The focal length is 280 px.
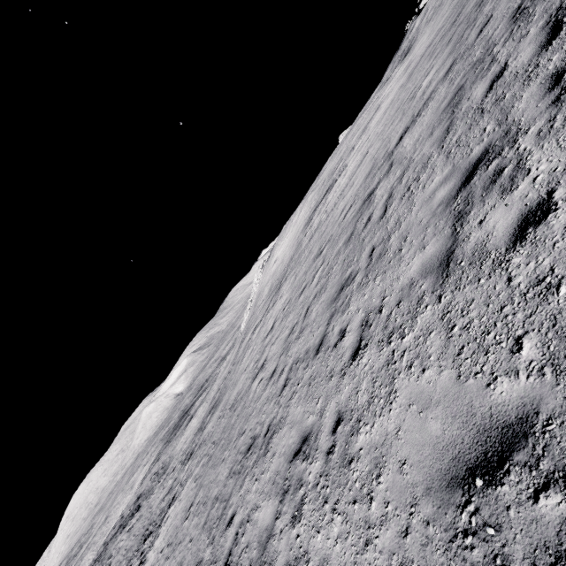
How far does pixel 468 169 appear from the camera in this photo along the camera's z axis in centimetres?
476

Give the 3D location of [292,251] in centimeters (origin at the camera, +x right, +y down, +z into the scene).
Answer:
(81, -274, 2470)

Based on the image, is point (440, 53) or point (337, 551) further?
point (440, 53)

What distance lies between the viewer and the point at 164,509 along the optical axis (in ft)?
73.4

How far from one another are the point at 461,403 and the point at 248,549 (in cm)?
570

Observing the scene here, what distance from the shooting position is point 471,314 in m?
3.23

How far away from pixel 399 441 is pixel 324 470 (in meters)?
1.79

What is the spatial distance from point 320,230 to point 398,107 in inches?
278

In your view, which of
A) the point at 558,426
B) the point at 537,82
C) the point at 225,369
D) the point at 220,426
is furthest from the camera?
the point at 225,369

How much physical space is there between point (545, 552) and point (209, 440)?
768 inches

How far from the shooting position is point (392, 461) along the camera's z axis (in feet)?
10.9

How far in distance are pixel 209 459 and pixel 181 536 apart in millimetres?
3240

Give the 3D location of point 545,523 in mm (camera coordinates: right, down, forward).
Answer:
(1716, 1571, 1852)

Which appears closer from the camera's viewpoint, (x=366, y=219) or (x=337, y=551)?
(x=337, y=551)

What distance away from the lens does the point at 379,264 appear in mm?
6301

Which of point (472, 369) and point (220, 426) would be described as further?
point (220, 426)

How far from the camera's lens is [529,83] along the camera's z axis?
4.31 meters

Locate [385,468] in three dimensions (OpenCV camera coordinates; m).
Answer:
(1.21, 2.20, 3.36)

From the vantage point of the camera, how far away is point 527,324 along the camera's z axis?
2580mm

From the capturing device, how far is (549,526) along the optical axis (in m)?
1.82

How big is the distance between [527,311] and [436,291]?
1389mm

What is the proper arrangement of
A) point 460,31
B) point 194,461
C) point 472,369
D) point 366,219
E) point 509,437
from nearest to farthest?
point 509,437
point 472,369
point 366,219
point 460,31
point 194,461

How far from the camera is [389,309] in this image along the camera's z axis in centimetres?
498
